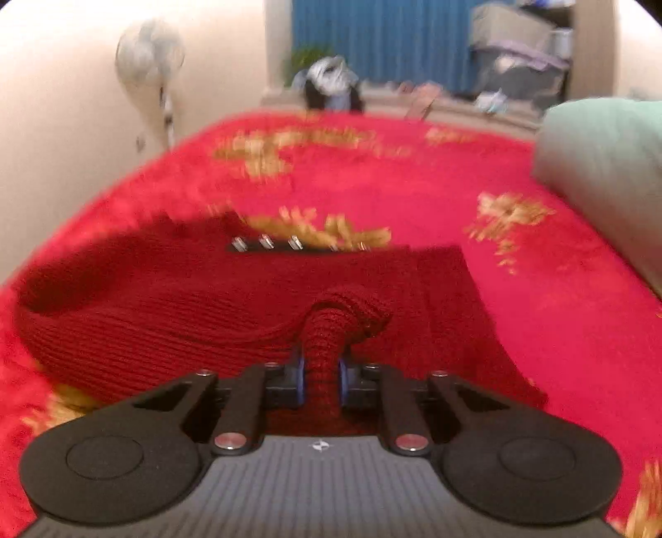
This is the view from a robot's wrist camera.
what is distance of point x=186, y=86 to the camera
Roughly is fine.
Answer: Around 1.48 metres.
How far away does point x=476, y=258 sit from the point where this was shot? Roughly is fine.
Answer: Around 0.40 metres.
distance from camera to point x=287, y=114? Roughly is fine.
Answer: Around 1.21 metres.
